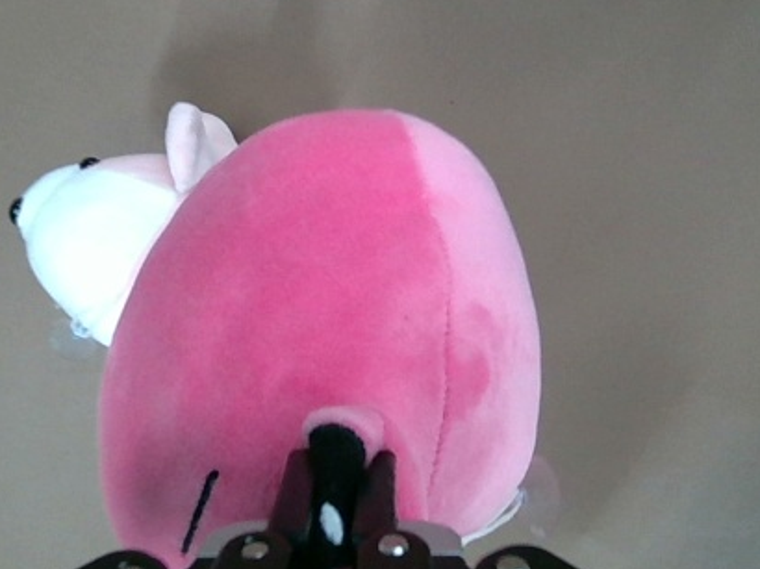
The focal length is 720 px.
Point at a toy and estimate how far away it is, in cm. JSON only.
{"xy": [332, 293], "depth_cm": 18.1}
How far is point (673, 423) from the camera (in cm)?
58.7
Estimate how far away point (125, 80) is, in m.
0.48
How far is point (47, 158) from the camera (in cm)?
49.6
